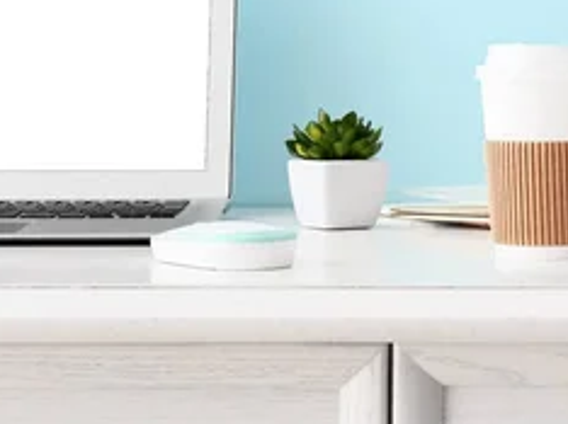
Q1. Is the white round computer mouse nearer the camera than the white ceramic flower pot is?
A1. yes

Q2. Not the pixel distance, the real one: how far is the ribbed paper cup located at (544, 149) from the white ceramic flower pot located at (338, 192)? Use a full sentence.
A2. As the crow flies, the ribbed paper cup located at (544, 149) to the white ceramic flower pot located at (338, 192) is 0.23 meters.

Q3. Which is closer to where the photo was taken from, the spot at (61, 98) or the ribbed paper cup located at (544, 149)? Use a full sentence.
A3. Weighing the spot at (61, 98) against the ribbed paper cup located at (544, 149) for camera distance, the nearer is the ribbed paper cup located at (544, 149).

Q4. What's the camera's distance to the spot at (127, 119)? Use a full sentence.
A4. The distance between the lens and the spot at (127, 119) is 1.84 meters.

